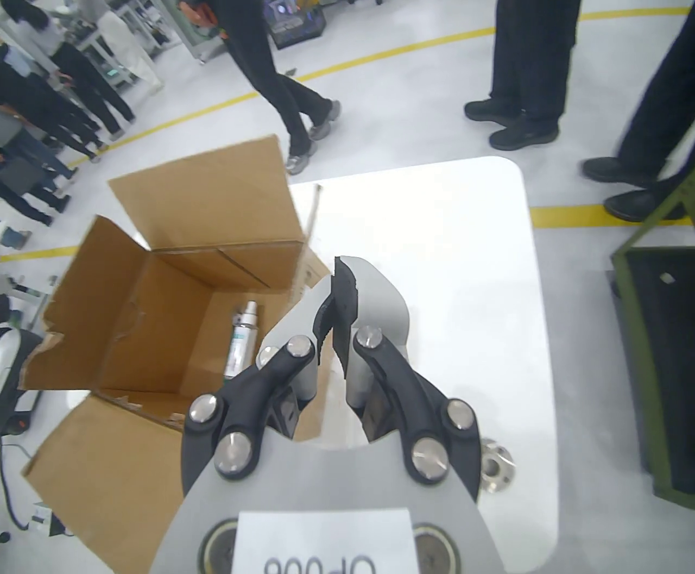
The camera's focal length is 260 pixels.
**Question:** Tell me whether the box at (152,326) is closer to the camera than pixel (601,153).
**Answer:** Yes.

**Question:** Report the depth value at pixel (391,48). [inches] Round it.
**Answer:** 78 in.

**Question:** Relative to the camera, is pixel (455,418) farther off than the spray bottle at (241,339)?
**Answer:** No.

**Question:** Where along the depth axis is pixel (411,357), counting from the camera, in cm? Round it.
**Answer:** 38 cm.

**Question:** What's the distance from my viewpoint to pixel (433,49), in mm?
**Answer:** 1800 mm.

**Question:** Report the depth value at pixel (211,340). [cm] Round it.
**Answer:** 51 cm.

